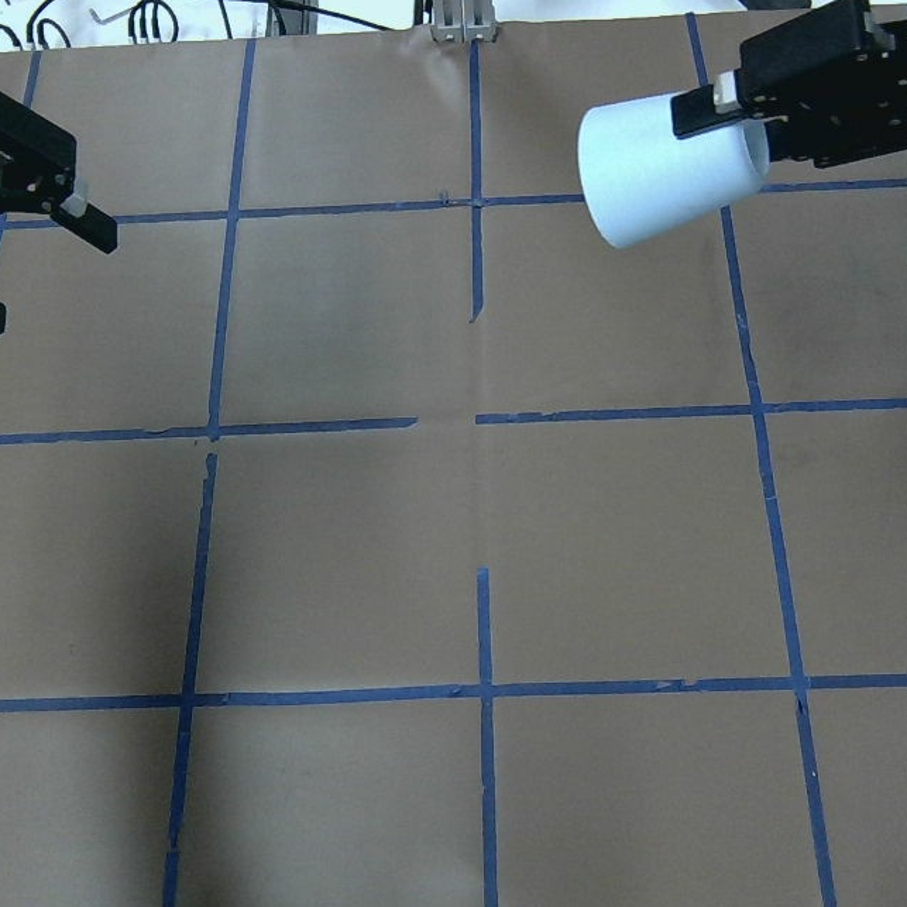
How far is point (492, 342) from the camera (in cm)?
91.5
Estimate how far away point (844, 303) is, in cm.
90.9
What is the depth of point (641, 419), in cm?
87.3
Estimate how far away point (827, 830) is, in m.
0.730
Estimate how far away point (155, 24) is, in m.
1.164
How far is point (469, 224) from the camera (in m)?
0.971
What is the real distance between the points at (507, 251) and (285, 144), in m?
0.271
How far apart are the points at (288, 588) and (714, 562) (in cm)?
35.7
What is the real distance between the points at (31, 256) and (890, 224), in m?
0.842
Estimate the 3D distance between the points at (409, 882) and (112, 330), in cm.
56.5
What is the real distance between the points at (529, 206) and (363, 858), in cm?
60.8
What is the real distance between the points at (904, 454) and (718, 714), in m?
0.281
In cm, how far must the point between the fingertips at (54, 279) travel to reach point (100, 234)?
5.1
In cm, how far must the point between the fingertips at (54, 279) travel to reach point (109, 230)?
5.5
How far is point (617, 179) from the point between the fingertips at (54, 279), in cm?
31.2
